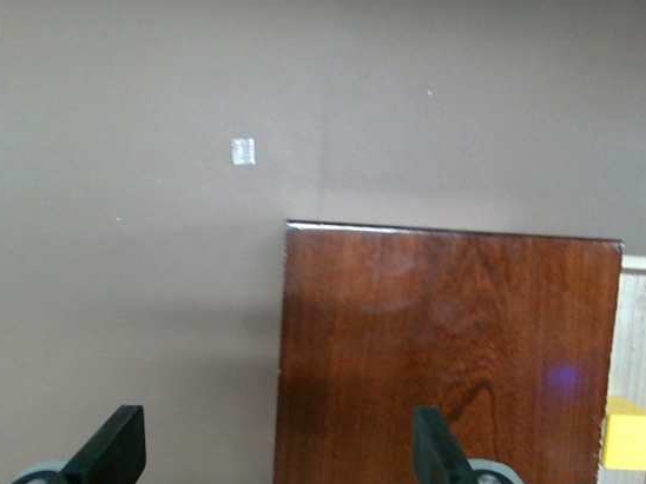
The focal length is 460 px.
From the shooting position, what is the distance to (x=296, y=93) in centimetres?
53.5

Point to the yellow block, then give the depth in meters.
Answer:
(633, 432), 0.408 meters

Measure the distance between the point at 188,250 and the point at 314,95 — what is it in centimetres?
23.4

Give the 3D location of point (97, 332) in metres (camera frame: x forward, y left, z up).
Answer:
(0.533, 0.270, -0.109)

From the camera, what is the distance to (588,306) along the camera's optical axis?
13.91 inches

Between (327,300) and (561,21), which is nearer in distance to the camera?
(327,300)

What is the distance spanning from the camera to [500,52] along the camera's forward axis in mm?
549

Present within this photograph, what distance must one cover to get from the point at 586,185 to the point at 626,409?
0.880ft

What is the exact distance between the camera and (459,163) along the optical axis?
0.553m

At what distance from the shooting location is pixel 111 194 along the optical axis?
20.70 inches

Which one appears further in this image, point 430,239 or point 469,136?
point 469,136

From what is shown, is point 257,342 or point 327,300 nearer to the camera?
point 327,300

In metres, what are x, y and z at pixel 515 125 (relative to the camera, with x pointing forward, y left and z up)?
(0.555, -0.231, 0.140)

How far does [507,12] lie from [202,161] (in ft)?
1.314

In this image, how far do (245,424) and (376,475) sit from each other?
249 mm

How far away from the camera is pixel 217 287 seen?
1.774ft

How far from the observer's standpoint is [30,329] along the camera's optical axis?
0.527 meters

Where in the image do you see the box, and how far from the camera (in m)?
(446, 339), 0.346 m

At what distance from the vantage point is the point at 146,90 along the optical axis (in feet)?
1.711
